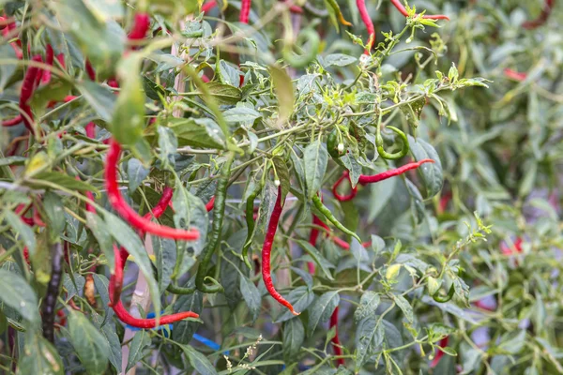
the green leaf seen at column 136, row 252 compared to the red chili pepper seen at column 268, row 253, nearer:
the green leaf
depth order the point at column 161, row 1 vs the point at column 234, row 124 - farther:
the point at column 234, row 124
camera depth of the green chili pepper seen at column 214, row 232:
80.5 cm
